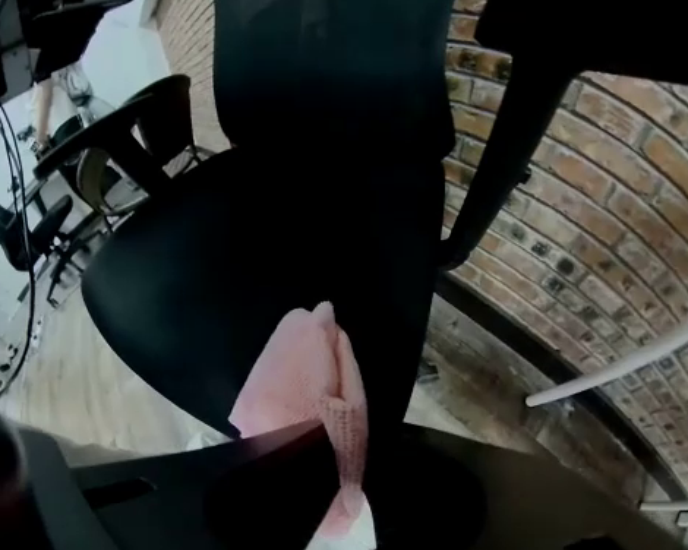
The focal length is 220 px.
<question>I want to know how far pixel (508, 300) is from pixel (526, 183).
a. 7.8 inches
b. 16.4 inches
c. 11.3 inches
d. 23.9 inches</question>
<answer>c. 11.3 inches</answer>
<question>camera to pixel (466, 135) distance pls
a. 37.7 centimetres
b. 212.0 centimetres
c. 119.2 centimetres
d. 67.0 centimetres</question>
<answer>a. 37.7 centimetres</answer>
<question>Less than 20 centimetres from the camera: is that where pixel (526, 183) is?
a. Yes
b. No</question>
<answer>b. No</answer>
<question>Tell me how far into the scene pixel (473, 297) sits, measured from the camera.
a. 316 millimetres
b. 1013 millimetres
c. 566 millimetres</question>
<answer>c. 566 millimetres</answer>
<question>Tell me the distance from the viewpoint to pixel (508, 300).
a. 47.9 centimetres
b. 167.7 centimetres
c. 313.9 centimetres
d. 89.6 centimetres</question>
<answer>a. 47.9 centimetres</answer>
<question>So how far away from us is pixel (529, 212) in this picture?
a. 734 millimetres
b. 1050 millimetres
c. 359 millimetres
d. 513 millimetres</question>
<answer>c. 359 millimetres</answer>
